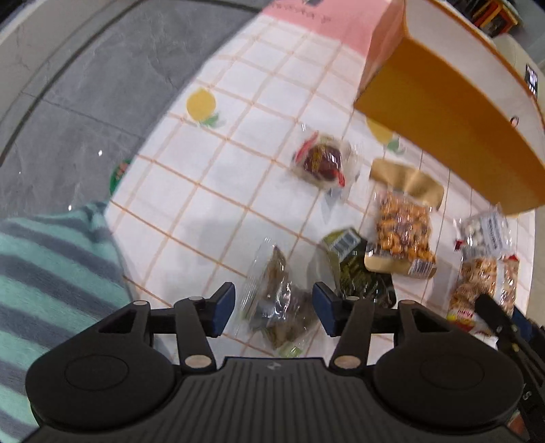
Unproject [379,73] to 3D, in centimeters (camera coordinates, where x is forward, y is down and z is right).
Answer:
(18.5, -14.0, 9.5)

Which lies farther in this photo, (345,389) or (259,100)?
(259,100)

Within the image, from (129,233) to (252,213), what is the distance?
0.106 m

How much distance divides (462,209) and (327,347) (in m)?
0.231

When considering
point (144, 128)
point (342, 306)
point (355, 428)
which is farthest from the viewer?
point (144, 128)

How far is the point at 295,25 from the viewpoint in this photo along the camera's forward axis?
26.5 cm

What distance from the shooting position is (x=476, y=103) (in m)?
0.152

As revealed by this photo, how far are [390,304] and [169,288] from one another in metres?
0.183

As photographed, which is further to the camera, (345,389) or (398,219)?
(398,219)

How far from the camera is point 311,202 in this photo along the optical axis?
0.716 ft

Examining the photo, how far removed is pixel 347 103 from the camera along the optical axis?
0.246 meters

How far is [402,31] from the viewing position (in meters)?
0.145

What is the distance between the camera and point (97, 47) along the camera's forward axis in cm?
64.9

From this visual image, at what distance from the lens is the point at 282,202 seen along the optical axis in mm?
214

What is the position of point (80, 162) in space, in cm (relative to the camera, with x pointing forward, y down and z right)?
(57.1, -19.5, -57.3)

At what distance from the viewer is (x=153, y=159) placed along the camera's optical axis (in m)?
0.203

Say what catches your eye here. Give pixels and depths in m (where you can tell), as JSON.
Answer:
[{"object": "grey floor", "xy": [85, 102], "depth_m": 0.602}, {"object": "striped teal sleeve", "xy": [51, 272]}]

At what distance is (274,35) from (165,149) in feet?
0.663
